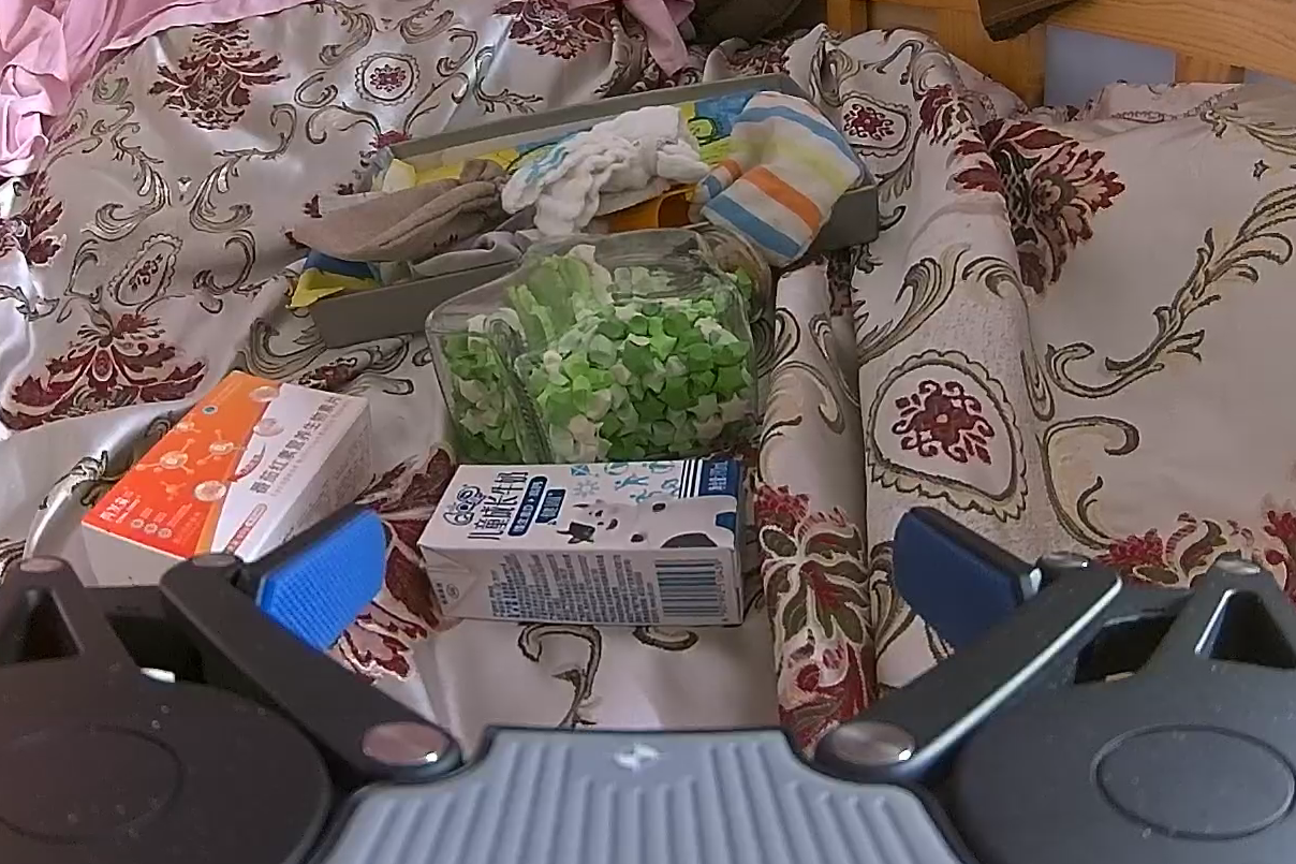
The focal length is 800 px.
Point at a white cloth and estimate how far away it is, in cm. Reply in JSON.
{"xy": [609, 175], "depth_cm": 42.6}
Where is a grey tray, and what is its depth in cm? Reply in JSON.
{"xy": [373, 315], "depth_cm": 45.3}
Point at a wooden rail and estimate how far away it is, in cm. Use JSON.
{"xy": [1274, 28], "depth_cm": 33.1}
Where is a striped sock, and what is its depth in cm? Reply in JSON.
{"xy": [780, 192], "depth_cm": 41.8}
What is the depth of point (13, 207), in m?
0.599
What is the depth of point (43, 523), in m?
0.261
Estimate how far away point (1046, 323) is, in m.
0.339
